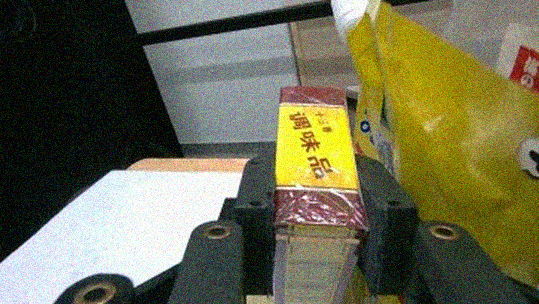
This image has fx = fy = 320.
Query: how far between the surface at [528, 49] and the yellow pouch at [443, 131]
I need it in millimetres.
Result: 52mm
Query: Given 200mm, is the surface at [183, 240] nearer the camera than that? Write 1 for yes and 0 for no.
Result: 0
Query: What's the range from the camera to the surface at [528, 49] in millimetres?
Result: 117mm
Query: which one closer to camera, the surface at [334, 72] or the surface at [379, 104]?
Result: The surface at [379, 104]
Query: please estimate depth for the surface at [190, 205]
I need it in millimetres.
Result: 399mm
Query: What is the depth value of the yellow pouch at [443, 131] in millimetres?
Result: 105mm
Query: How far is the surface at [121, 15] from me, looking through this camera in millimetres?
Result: 1214mm
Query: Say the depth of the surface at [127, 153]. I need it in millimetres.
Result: 1400mm
